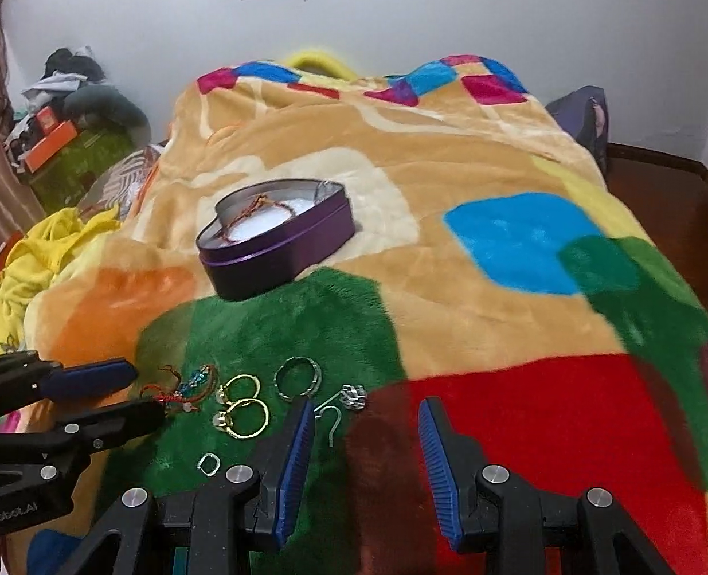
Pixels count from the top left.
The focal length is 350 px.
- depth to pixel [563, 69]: 109.6cm
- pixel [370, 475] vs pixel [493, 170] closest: pixel [370, 475]
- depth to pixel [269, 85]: 58.2cm
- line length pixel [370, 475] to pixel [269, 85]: 67.1cm
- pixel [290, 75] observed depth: 68.0cm
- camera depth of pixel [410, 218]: 23.1cm
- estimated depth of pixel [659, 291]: 15.5cm
